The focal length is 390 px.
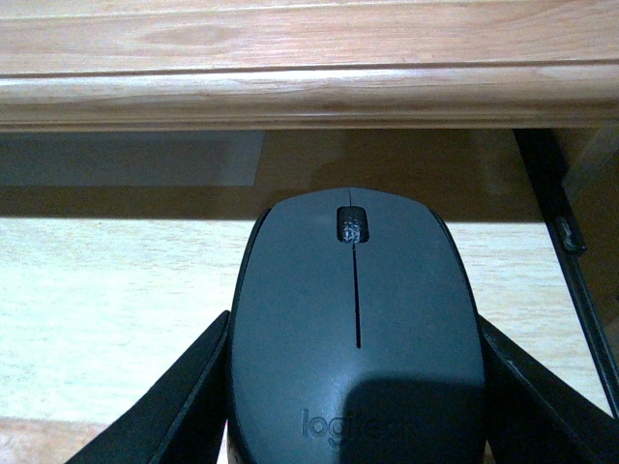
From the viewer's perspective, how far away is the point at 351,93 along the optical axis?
0.124 m

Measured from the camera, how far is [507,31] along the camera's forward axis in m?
0.128

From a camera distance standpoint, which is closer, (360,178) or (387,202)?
(387,202)

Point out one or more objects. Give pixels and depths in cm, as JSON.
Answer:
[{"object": "mouse", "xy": [355, 319], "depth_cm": 8.3}]

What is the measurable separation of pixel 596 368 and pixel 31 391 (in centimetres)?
21.9

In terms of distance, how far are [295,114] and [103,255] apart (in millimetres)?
125

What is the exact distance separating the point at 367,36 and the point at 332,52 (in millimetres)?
15

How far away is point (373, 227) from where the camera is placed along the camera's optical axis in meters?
0.100

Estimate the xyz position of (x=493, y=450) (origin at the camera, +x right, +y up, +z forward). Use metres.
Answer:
(0.040, -0.047, 0.083)

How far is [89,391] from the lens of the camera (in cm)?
15.1

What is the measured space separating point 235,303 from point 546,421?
2.60 inches

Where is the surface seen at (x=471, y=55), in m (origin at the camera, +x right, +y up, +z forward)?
(0.051, 0.058, 0.121)

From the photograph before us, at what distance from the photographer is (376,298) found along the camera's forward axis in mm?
86

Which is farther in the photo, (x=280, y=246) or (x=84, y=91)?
(x=84, y=91)

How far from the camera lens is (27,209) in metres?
0.214

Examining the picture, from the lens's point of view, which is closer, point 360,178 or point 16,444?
point 16,444

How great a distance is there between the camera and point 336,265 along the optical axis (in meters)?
0.091

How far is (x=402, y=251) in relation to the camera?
0.311ft
